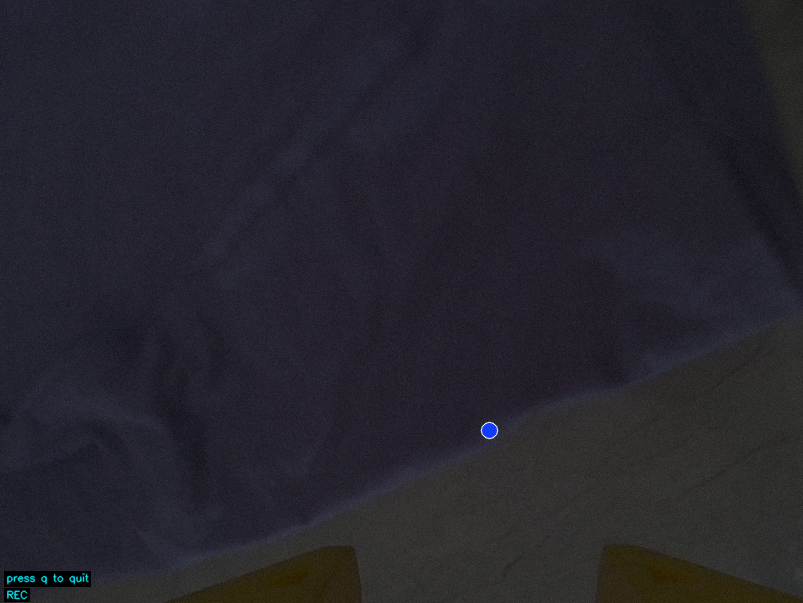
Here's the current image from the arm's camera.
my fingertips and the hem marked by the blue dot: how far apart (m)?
0.123 m
